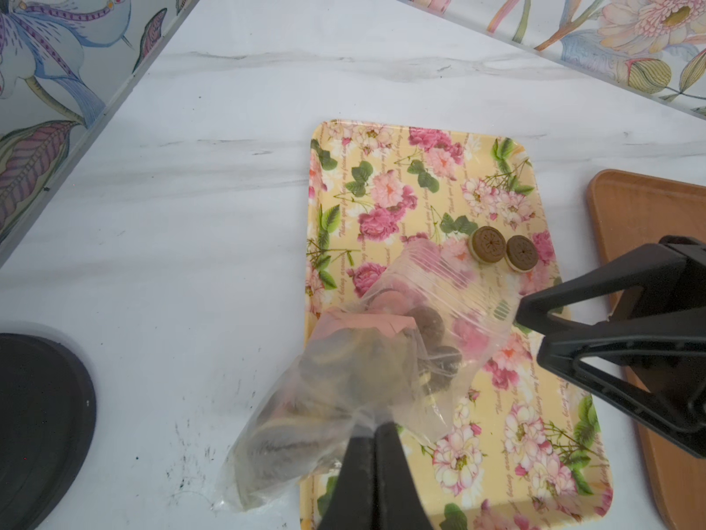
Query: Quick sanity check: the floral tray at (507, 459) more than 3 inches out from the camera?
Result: yes
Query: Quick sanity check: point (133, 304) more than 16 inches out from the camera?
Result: no
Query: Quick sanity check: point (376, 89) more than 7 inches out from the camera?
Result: yes
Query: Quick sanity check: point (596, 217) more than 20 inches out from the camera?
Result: no
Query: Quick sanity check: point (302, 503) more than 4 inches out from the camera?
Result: yes
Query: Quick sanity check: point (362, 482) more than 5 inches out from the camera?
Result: no
